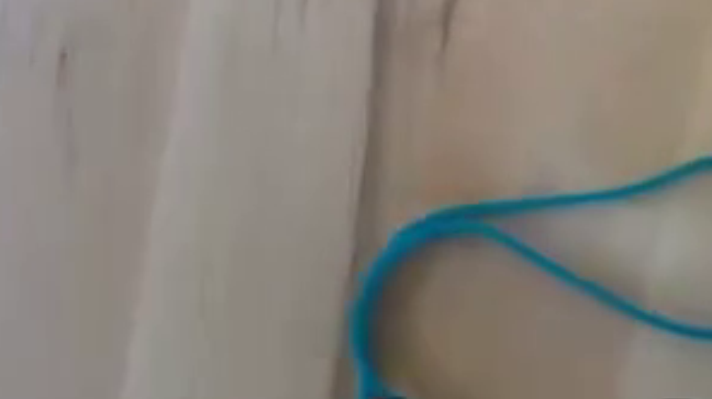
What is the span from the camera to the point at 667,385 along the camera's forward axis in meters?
0.134

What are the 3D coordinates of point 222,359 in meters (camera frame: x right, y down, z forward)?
(-0.024, 0.029, 0.142)

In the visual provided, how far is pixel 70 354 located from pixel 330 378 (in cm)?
4.6

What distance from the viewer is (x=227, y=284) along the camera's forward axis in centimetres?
14.2

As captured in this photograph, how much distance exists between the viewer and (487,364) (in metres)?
0.137

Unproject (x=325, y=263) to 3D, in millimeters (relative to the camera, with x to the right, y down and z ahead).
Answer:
(-5, 11, 140)

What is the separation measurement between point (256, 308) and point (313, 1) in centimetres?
5.4

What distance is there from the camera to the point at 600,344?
0.442 feet

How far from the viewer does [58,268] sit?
0.145m

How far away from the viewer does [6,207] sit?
14.5 centimetres

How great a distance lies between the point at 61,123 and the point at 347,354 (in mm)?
63

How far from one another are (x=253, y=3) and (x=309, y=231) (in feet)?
0.130

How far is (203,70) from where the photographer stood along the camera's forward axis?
0.141 metres

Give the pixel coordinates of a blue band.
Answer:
[585,284]

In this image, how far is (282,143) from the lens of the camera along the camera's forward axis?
140 millimetres
